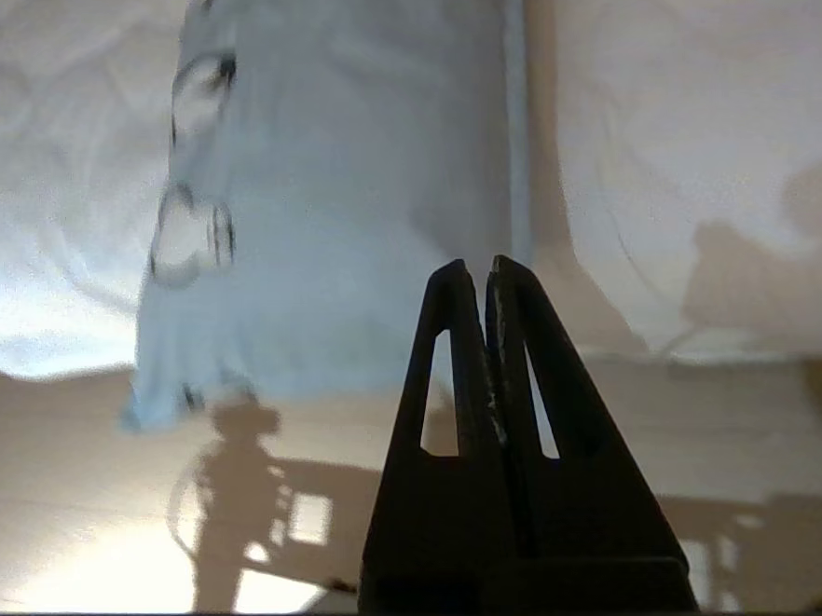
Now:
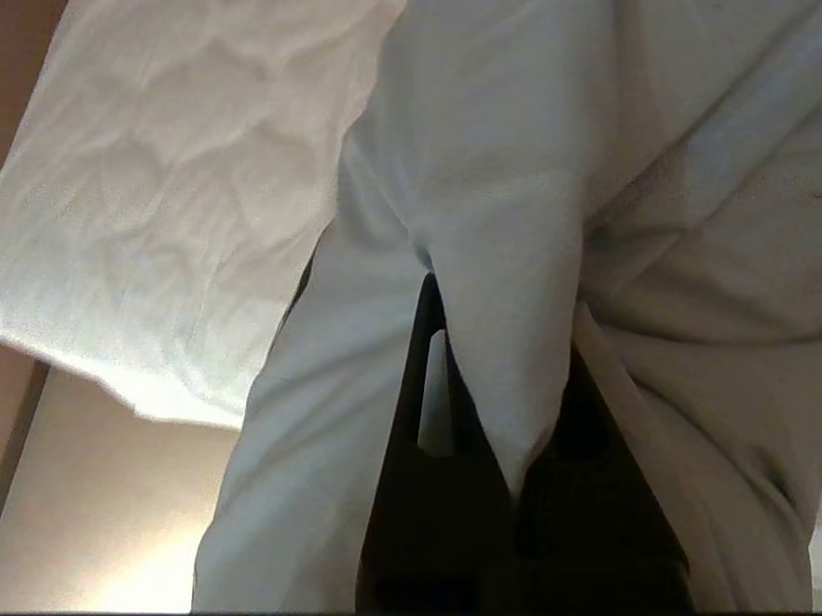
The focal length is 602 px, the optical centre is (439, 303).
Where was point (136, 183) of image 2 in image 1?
[2, 96]
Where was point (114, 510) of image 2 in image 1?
out of view
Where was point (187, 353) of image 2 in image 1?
[69, 238]
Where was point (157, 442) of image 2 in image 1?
[39, 448]
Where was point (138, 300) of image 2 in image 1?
[9, 201]
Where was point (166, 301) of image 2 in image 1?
[41, 195]
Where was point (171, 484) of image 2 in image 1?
[59, 489]
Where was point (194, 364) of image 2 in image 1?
[76, 247]
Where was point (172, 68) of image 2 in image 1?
out of view
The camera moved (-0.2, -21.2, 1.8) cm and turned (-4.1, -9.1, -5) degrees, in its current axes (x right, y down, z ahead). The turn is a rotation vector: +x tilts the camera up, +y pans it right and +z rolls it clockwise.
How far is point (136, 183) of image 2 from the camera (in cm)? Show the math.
In image 1: (2, 96)
Lens distortion: small
Corrected for the turn = (2, 96) rotated by (4.1, 9.1, 5) degrees = (144, 37)
Parallax in y = 37 − 183 = -146 px
Pixels from centre = 37 − 303 = -266 px
Depth = (focal length × move down − pixels from centre × move ahead) ÷ parallax = (602 × (-21.2) − (-266) × 1.8) ÷ (-146) = (-12762.4 − (-478.8)) ÷ (-146) = -12283.6 ÷ (-146) = 84.1 cm
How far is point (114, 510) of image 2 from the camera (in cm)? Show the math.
In image 1: out of view, so can't triangulate
Depth by eye ≈ 170.0 cm
